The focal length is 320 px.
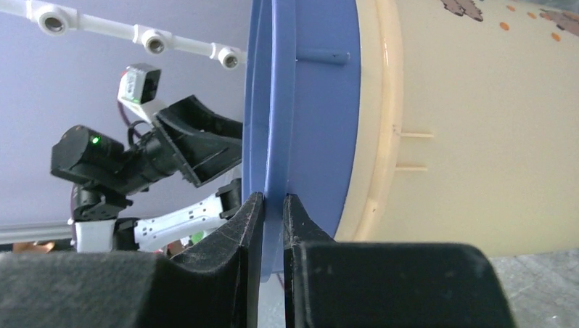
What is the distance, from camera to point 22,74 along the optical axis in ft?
2.107

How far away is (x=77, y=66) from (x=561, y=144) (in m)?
0.821

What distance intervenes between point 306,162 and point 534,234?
0.177 meters

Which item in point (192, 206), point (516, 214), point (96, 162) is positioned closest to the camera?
point (516, 214)

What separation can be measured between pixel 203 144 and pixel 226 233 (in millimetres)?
294

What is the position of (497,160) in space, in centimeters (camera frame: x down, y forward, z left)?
(-0.2, 18.1, -12.0)

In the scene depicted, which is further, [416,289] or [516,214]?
[516,214]

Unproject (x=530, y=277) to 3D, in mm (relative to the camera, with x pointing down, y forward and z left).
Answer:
(126, 347, -266)

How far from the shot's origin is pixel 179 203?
0.959 metres

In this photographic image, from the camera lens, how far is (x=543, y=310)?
33.6cm

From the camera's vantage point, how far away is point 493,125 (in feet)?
0.582

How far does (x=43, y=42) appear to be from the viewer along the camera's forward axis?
631mm

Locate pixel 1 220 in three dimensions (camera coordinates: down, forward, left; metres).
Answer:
(0.139, 0.773, 0.715)

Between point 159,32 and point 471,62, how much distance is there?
0.549 m

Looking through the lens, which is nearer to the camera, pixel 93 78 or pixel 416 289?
pixel 416 289

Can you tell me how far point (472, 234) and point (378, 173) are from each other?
0.290ft

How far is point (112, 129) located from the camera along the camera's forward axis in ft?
2.579

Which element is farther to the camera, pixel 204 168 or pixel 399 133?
pixel 204 168

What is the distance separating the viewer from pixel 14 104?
66.3 cm

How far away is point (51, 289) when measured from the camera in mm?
31

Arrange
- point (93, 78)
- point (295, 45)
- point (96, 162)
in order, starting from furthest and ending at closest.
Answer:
point (93, 78) → point (96, 162) → point (295, 45)

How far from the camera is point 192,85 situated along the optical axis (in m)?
0.783

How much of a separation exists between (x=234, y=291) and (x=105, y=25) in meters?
0.613
